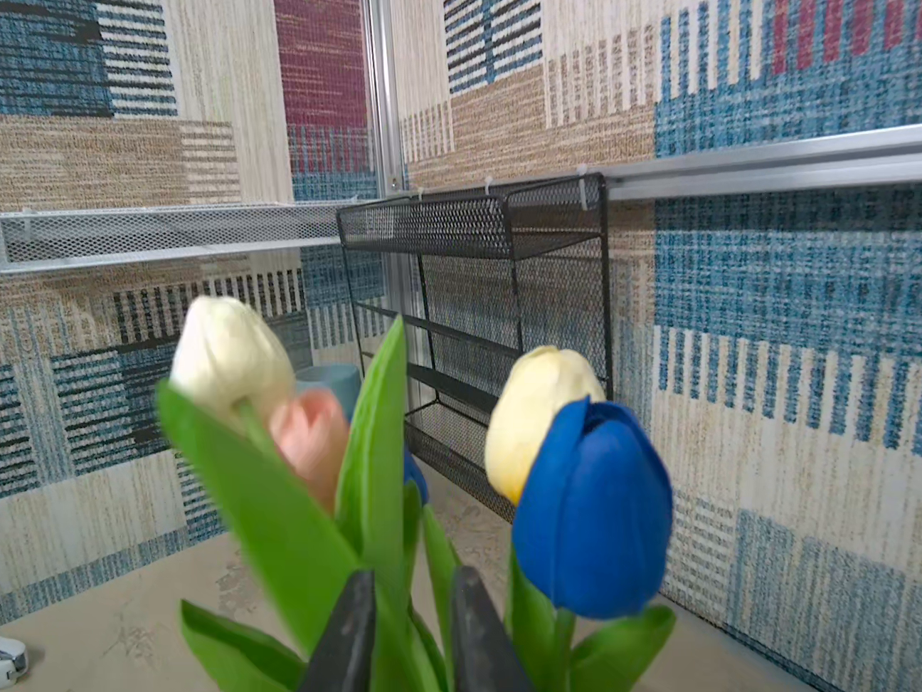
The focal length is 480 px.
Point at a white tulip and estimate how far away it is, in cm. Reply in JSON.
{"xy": [552, 377], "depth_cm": 13.3}
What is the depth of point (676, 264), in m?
0.440
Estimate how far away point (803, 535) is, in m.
0.392
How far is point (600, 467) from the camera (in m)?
0.098
